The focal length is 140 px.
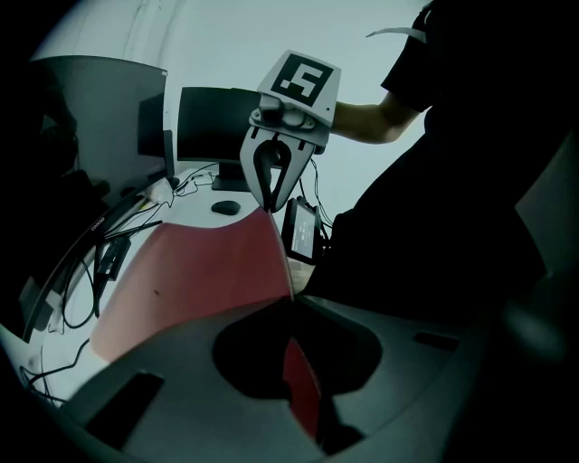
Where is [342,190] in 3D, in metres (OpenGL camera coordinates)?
(0.425, 0.341, -1.054)

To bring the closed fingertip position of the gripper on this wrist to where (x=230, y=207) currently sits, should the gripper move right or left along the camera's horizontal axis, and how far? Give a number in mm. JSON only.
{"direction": "left", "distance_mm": 227}

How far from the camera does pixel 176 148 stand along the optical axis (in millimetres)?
437

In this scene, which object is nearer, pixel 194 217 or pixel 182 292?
pixel 182 292

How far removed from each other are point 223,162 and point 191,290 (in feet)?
1.822

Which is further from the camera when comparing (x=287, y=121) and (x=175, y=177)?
(x=175, y=177)

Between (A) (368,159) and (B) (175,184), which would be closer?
(B) (175,184)

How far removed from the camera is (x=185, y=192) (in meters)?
0.506

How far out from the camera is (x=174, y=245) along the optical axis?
0.294m

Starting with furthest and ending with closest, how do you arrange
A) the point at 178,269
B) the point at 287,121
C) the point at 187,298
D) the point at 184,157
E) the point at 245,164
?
the point at 184,157, the point at 178,269, the point at 187,298, the point at 245,164, the point at 287,121

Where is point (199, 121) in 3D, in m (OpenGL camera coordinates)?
(-0.379, 0.459, -0.409)

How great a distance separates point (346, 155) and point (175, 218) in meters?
1.077

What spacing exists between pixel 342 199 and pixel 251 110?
0.929 meters

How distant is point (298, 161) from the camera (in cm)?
16.0

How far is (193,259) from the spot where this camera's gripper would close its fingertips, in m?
0.291

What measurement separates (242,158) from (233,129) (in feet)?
1.644

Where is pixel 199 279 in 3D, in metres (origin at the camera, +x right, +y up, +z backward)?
(-0.190, -0.101, -0.244)

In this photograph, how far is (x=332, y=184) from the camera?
101.4 centimetres

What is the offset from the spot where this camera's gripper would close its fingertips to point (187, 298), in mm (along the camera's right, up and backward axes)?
(-205, -75, -99)

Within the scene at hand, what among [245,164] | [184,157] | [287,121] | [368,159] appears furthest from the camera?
[368,159]

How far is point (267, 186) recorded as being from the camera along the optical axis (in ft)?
0.587

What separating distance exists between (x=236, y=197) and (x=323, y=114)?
530 mm

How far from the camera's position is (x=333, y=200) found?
1.105 meters

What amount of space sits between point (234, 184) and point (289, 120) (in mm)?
586

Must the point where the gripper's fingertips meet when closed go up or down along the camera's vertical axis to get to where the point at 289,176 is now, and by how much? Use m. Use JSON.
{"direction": "up", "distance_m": 0.123}

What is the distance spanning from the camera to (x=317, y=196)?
1.060 m

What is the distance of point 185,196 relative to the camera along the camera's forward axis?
48.5 cm
